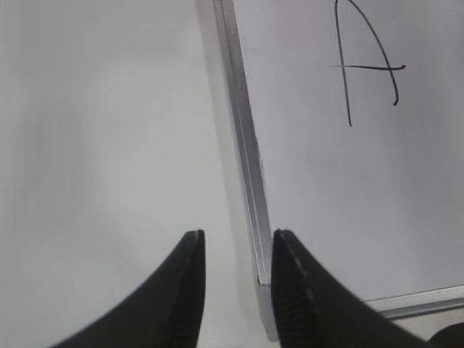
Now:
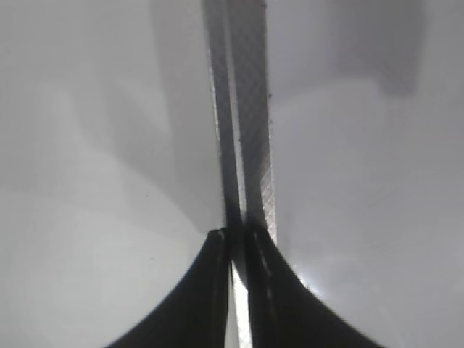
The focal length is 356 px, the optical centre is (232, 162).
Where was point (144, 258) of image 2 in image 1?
[187, 67]
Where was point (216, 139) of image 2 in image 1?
[214, 15]
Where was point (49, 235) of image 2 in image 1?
[151, 57]
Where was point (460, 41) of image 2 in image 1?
out of view
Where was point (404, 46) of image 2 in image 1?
out of view
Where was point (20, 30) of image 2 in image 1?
out of view
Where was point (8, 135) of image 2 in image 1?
[142, 18]
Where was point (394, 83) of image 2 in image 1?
out of view
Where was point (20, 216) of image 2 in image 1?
[141, 49]
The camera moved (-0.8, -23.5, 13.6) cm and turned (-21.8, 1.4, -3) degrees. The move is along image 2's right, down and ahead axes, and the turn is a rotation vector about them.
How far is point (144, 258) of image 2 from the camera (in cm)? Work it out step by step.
In image 1: (187, 67)
Lens distortion: small
With the camera's turn undone = (187, 67) rotated by (21.8, -1.4, 3) degrees = (178, -108)
Parallax in y = -108 − 258 = -366 px
Pixels from centre = -108 − 162 = -270 px
Depth = (focal length × move down − pixels from centre × move ahead) / parallax = (356 × (-23.5) − (-270) × 13.6) / (-366) = (-8366 − (-3672)) / (-366) = -4694 / (-366) = 12.8 cm
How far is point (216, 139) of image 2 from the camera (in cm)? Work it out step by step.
In image 1: (214, 15)
Lens distortion: small
With the camera's turn undone = (214, 15) rotated by (21.8, -1.4, 3) degrees = (213, -186)
Parallax in y = -186 − 139 = -325 px
Pixels from centre = -186 − 162 = -348 px
Depth = (focal length × move down − pixels from centre × move ahead) / parallax = (356 × (-23.5) − (-348) × 13.6) / (-325) = (-8366 − (-4732.8)) / (-325) = -3633.2 / (-325) = 11.2 cm
